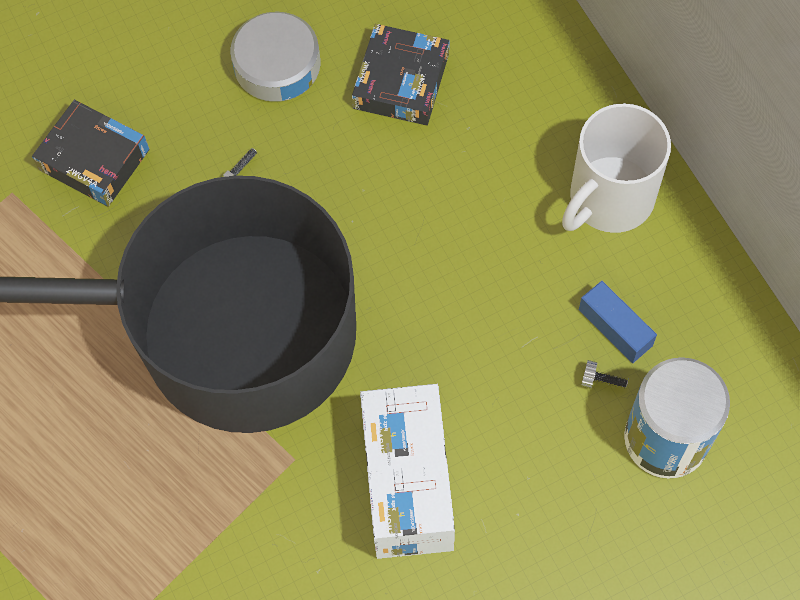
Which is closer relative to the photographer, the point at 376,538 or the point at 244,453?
the point at 376,538

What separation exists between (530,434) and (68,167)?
49.6 centimetres

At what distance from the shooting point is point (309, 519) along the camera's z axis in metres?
1.317

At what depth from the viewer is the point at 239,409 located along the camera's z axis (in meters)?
1.282

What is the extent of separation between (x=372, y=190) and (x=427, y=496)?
330mm

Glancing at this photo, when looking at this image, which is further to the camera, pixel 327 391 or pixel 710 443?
pixel 327 391

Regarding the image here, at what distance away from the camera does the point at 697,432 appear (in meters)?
1.225

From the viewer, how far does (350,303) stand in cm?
127.0

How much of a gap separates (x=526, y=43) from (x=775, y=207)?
0.327 meters

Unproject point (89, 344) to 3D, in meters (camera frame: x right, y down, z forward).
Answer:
(-0.283, 0.040, 1.383)

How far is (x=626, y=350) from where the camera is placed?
1.355m

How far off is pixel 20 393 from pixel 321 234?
0.307 metres

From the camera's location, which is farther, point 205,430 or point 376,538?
point 205,430

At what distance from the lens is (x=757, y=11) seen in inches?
46.18

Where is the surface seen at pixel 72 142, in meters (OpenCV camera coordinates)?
(-0.308, -0.148, 1.431)

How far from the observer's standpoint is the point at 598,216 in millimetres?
1395

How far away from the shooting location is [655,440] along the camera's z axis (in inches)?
49.04
